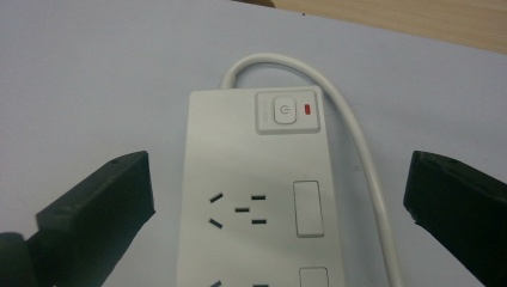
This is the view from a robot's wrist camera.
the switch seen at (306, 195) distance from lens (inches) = 5.5
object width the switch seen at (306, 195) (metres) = 0.013
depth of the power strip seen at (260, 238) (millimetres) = 134
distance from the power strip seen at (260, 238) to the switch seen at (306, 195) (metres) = 0.033
